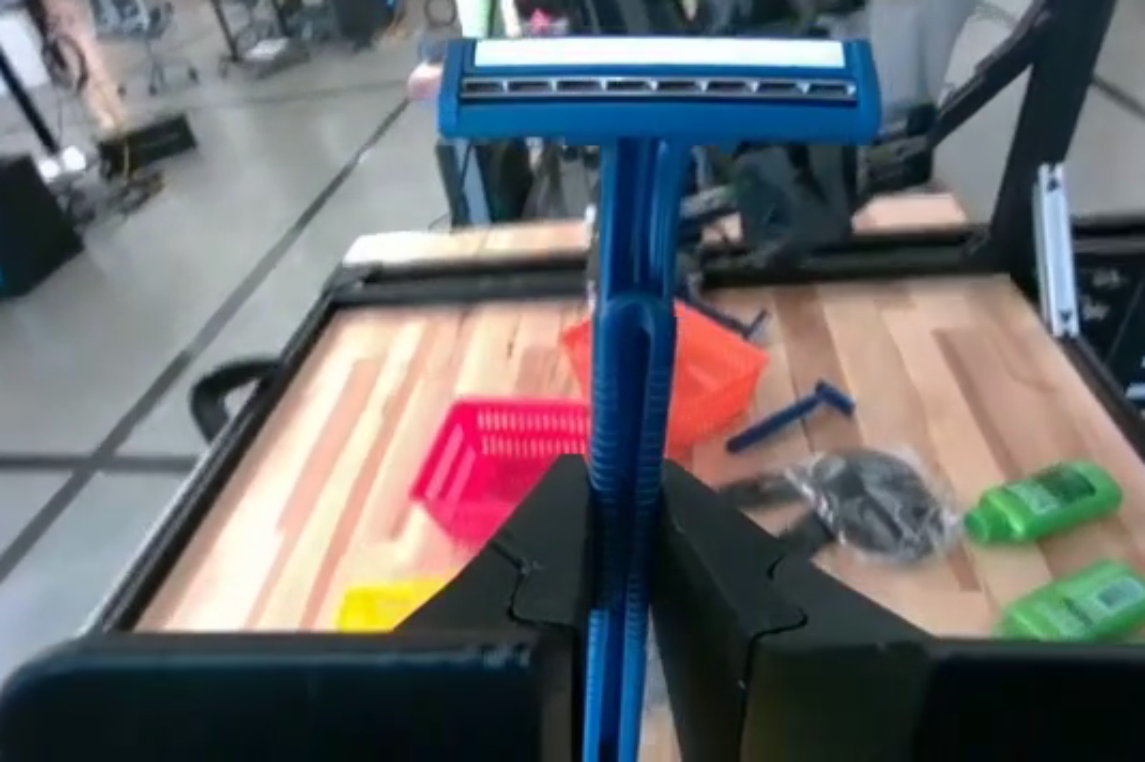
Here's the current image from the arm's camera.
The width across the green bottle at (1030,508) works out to four centimetres.
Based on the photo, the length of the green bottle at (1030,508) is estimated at ten centimetres.
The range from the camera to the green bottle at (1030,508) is forty-five centimetres.
